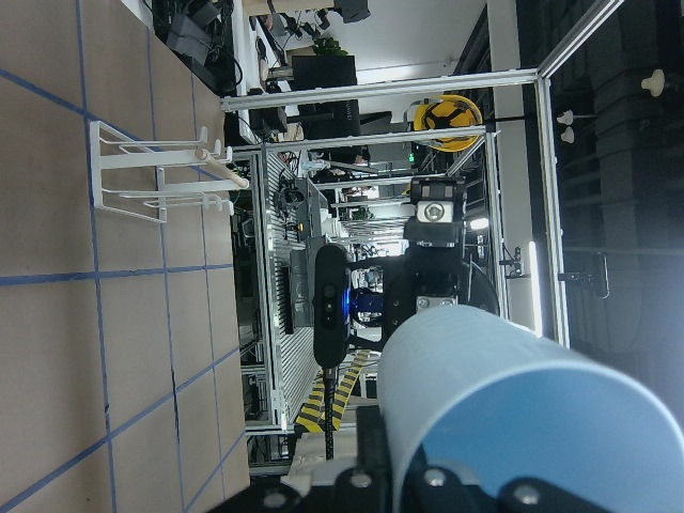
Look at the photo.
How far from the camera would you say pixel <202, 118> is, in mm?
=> 1251 mm.
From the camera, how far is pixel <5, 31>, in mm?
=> 575 mm.
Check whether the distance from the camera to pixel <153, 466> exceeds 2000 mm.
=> Nope.
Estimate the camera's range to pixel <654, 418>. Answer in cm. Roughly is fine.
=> 14 cm.
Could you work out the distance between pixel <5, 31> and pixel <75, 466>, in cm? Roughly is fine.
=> 54 cm.
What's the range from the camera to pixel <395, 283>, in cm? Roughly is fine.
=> 28 cm.
